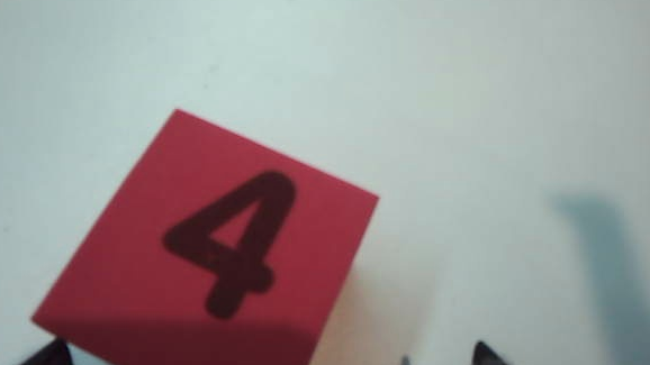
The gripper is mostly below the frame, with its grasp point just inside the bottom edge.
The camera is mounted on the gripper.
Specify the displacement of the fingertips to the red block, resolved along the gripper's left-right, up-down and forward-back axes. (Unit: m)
left 0.012, up 0.015, forward 0.004
